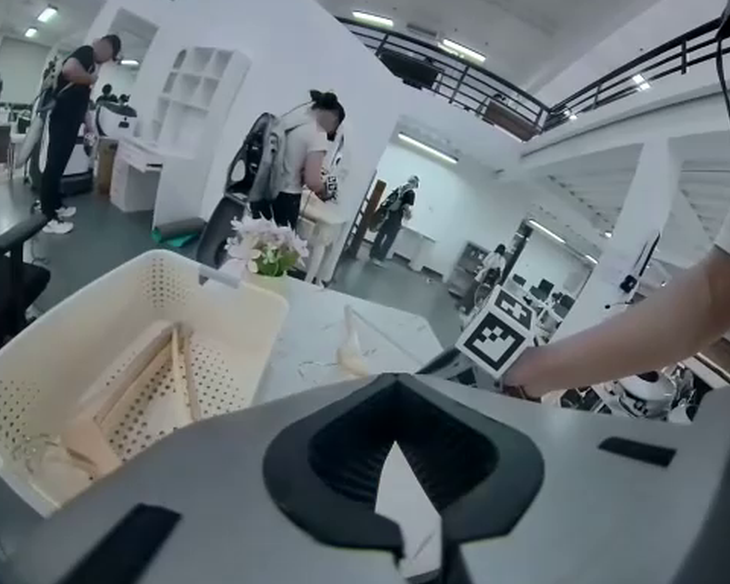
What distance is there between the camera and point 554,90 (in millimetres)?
2698

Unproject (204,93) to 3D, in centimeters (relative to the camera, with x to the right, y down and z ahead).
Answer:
(-170.9, -192.7, 160.4)

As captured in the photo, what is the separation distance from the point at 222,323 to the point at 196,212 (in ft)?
8.52

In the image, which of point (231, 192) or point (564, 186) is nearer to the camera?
point (231, 192)

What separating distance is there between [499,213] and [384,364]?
4667 mm

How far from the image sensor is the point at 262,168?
0.95 metres

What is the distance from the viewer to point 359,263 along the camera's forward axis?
12.017ft

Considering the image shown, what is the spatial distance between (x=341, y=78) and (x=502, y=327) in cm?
239.8

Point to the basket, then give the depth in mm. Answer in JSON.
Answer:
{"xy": [248, 332], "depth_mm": 390}

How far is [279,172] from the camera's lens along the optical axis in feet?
3.38

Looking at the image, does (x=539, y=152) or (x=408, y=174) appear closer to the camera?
(x=539, y=152)

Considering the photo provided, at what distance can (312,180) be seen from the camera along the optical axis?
114.0 cm

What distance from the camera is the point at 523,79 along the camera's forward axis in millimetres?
3435

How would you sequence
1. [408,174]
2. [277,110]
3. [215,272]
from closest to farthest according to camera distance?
[215,272] < [277,110] < [408,174]

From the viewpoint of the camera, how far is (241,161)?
106.2 cm

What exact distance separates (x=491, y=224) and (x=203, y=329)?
488.2 centimetres

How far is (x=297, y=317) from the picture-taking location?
0.59 m

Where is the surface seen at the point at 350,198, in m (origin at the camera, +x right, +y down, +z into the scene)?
(-0.145, -0.858, 2.014)
